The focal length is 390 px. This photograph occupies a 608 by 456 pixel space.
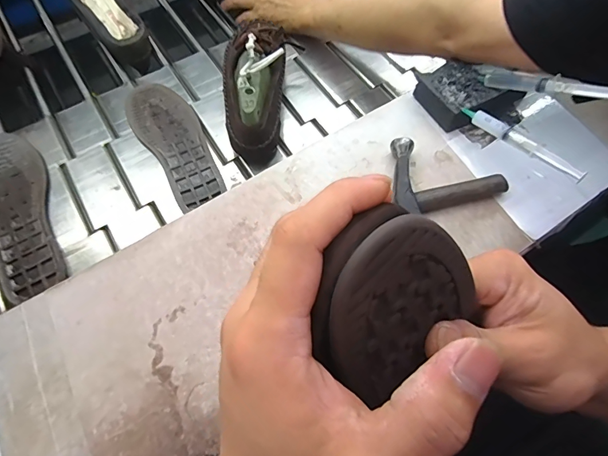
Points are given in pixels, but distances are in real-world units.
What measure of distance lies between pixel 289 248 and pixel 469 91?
0.447 m

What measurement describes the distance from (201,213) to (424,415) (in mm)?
376

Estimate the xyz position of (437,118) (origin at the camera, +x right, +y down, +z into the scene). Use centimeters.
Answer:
(17.2, -14.0, 49.6)

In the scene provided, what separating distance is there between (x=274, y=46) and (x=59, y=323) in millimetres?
439

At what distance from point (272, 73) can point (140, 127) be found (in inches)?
8.09

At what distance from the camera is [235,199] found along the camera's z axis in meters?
0.457

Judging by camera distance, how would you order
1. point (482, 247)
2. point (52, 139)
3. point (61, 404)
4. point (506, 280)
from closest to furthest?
point (506, 280)
point (61, 404)
point (482, 247)
point (52, 139)

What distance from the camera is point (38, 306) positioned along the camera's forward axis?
406 mm

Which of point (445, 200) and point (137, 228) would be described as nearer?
point (445, 200)

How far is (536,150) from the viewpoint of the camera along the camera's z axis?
16.43 inches

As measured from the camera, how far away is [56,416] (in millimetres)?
360

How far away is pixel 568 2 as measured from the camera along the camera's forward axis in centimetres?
39.9

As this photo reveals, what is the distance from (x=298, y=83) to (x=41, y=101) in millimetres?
388

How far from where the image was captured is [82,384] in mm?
371

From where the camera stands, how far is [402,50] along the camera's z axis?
21.14 inches

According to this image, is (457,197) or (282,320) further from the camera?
(457,197)

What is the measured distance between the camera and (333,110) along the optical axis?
601 millimetres

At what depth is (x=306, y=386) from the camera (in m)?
0.136

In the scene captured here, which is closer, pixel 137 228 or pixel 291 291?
pixel 291 291

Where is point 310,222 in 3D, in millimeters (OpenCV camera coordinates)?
(3, -2, 141)

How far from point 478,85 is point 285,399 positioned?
19.10 inches

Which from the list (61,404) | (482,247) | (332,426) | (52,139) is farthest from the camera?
(52,139)

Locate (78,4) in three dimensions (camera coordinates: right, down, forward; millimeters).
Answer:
(-356, -354, 632)
